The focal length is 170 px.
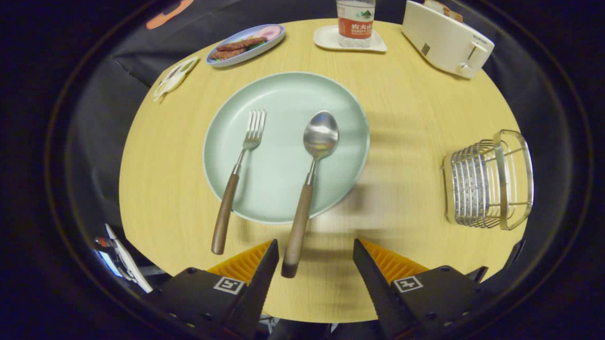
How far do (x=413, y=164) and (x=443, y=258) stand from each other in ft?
0.505

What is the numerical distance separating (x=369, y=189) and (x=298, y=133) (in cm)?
11.1

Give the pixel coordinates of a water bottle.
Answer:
(355, 11)

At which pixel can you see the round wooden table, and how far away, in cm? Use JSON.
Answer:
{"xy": [417, 134], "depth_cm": 17.4}

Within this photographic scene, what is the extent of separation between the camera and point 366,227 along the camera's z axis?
0.534 ft

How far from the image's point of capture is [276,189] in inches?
7.46

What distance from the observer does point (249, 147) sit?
20.3 centimetres

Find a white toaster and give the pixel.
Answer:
(446, 39)

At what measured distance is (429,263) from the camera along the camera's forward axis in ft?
0.427

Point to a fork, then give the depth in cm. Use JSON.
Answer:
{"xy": [227, 205], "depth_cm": 16.0}

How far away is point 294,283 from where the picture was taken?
0.162 metres

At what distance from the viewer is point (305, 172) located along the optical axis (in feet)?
0.613

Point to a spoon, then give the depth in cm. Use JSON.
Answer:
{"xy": [309, 182], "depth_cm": 16.5}

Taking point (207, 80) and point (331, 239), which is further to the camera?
point (207, 80)

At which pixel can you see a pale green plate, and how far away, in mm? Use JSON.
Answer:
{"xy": [291, 98], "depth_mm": 214}

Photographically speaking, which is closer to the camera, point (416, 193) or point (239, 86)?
point (416, 193)

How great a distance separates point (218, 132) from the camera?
0.215 metres

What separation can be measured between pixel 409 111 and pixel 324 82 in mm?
125

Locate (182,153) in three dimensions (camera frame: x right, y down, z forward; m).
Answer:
(-0.215, -0.032, 0.243)

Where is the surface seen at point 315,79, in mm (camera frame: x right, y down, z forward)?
(14, -138, 193)

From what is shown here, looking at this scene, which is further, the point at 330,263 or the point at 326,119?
the point at 326,119

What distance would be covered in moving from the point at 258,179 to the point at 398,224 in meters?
0.172

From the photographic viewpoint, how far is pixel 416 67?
0.657 ft
